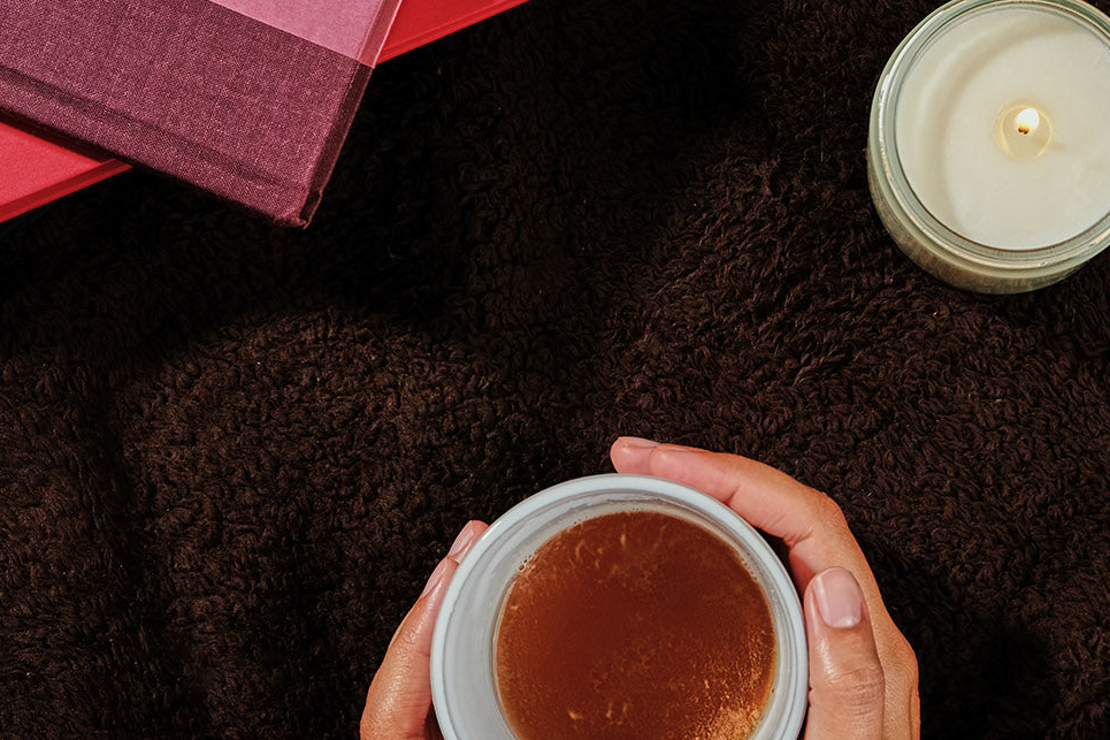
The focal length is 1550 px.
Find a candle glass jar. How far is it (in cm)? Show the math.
Pixel: (956, 244)
Edges: (928, 272), (1097, 9)
Apparent span = sqrt((1097 - 928)^2 + (272 - 9)^2) = 313 px
Real span ≈ 8.8 cm
Depth = focal length * real span / apparent span = 1550 * 8.8 / 313 = 43.6 cm
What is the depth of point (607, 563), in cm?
41.7
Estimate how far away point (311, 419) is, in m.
0.473
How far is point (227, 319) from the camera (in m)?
0.472
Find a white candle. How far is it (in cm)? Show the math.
Pixel: (1013, 137)
Edges: (931, 268), (1093, 9)
Apparent span = sqrt((1093 - 931)^2 + (268 - 9)^2) = 305 px
Real span ≈ 8.6 cm
Depth = focal length * real span / apparent span = 1550 * 8.6 / 305 = 43.7 cm
